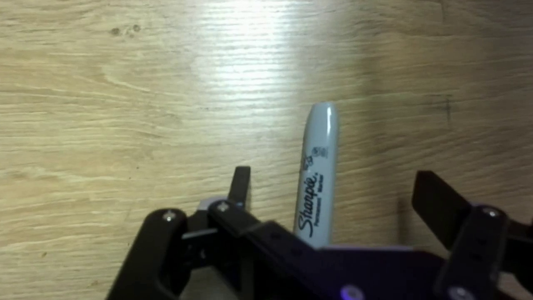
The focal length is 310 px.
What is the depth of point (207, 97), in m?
0.174
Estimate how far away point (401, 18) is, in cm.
18.6
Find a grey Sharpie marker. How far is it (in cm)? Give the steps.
Position in the image: (317, 175)
Edges: (300, 173), (335, 175)
Span in the image = √((335 − 300)² + (175 − 173)²) = 35 px
Actual span ≈ 1.9 cm
Depth = focal length × actual span ÷ span in the image = 310 × 1.9 ÷ 35 = 16.8 cm
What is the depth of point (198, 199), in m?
0.170
